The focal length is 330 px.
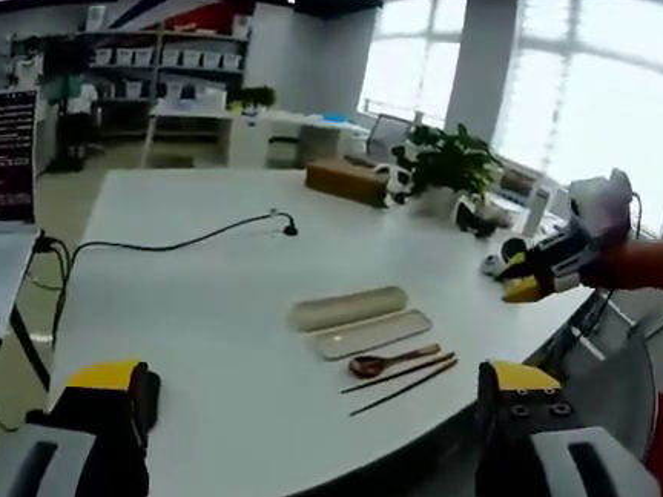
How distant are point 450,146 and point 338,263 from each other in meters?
0.711

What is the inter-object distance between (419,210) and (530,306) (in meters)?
0.627

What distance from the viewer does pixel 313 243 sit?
84.1 centimetres

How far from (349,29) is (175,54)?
3.070m

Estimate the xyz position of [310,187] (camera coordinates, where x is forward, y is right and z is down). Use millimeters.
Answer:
(1235, -80, -232)

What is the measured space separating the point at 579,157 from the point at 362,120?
10.567 ft

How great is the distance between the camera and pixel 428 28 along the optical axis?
3.273 m

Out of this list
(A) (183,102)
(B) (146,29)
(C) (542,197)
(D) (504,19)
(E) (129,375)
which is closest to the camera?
(E) (129,375)

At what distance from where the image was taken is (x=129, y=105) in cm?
448.1

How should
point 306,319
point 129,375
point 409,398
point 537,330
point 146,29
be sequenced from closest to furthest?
point 129,375 < point 409,398 < point 306,319 < point 537,330 < point 146,29

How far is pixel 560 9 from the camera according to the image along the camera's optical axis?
1.749 meters

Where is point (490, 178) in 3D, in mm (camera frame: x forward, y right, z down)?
(1139, 620, -260)

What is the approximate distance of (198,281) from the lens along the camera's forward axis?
0.600 m

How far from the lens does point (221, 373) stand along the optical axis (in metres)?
0.426

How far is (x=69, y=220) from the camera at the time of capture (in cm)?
213.8

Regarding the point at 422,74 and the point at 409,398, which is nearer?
the point at 409,398

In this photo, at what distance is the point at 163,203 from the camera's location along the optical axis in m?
0.875

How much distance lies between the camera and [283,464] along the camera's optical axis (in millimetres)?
323

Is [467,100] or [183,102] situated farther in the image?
[183,102]

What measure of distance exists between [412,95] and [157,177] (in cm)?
355.7

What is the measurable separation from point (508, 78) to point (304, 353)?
310.7 centimetres

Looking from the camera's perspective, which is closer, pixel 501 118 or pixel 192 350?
pixel 192 350

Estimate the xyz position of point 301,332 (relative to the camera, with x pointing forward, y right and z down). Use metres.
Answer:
(0.541, -0.051, 0.143)
